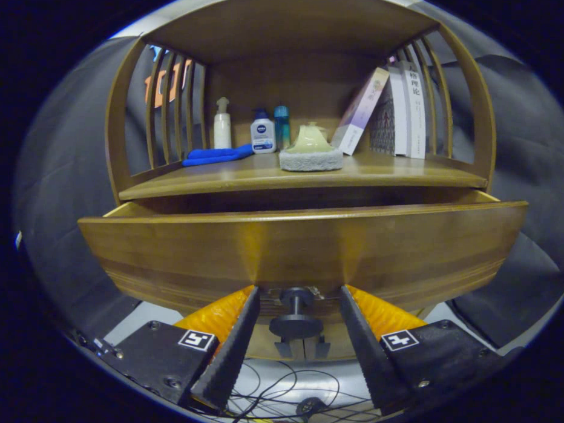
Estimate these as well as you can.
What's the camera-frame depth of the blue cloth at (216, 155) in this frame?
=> About 39.0 centimetres from the camera.
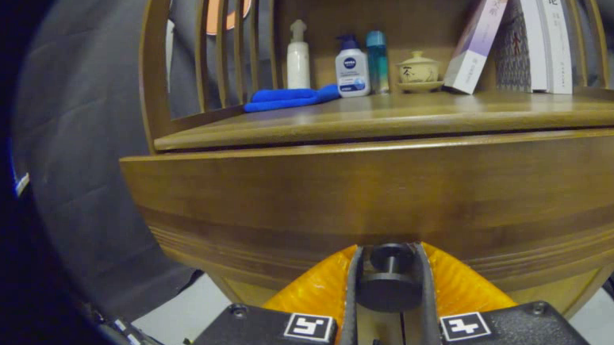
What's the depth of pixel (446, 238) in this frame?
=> About 13.5 centimetres from the camera.
